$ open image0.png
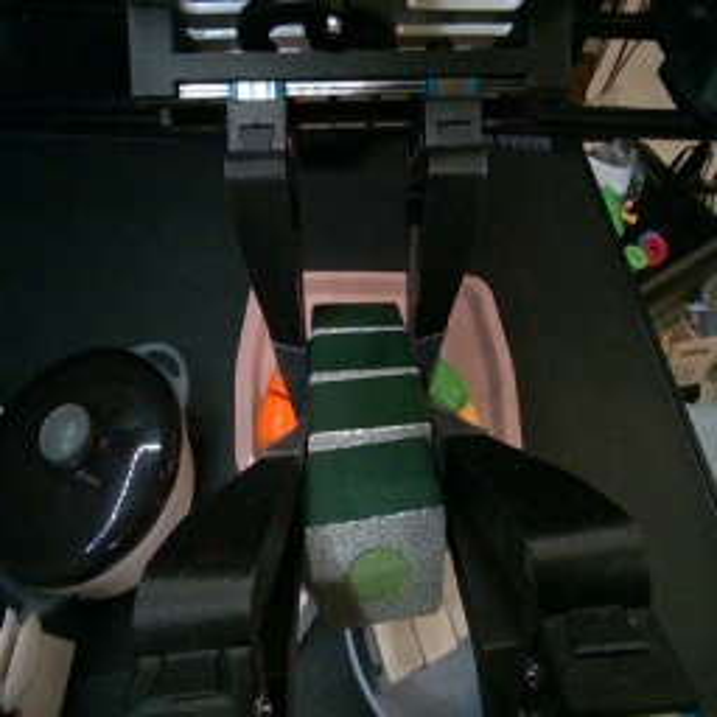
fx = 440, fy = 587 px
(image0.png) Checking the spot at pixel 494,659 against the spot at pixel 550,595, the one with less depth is the spot at pixel 550,595.
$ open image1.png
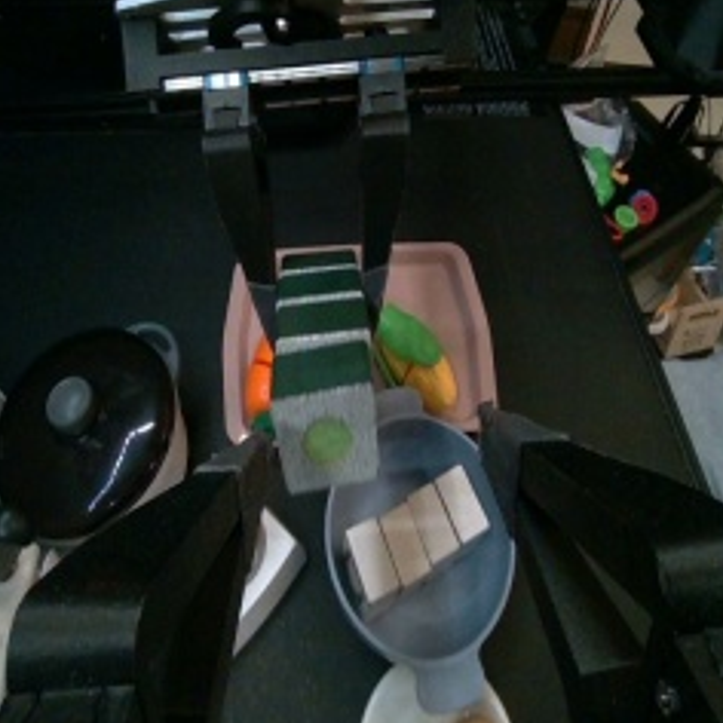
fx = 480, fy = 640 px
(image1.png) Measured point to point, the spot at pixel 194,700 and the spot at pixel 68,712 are 0.036 meters apart.
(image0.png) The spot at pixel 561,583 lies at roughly 0.072 meters from the camera.
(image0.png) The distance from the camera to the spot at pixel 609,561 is 0.073 meters.
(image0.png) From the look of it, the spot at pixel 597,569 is 0.072 meters from the camera.
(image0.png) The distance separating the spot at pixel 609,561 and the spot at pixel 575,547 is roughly 0.006 meters.
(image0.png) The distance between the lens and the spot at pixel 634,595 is 0.073 meters.
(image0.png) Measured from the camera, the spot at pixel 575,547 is 0.073 meters away.
